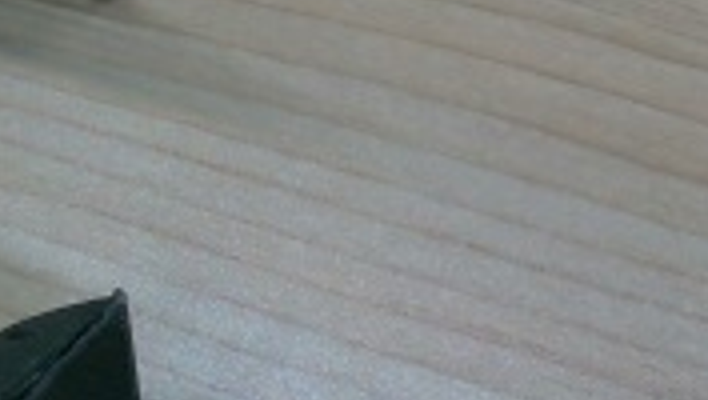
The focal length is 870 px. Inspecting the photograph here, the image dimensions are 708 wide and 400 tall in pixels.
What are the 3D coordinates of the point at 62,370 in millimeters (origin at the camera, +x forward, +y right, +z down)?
(72, -23, 14)

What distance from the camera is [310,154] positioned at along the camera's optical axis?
120 millimetres

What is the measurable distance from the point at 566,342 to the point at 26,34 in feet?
0.30

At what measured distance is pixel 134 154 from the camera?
124 mm

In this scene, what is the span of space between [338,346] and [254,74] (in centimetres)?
4.4

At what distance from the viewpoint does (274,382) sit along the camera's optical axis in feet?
0.34

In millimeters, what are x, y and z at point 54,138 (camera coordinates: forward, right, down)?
(127, -40, -8)

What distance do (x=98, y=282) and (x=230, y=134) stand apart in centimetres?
2.6

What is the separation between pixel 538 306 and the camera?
0.340 ft

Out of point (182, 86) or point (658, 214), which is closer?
point (658, 214)

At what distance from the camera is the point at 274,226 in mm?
115

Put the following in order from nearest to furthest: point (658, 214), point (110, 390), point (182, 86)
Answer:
1. point (110, 390)
2. point (658, 214)
3. point (182, 86)

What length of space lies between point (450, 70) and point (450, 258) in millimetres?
30

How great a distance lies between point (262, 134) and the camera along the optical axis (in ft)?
0.40

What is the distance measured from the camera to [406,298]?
107 mm

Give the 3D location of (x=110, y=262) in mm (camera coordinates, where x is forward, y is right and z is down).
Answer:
(115, -30, 8)

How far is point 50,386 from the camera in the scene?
0.231 ft

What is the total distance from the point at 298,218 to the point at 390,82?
0.96 inches

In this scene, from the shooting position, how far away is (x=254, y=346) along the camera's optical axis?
4.19 inches

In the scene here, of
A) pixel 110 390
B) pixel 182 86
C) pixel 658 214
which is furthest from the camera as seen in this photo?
pixel 182 86

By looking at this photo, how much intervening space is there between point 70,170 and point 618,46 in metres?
0.08

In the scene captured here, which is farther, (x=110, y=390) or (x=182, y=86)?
(x=182, y=86)
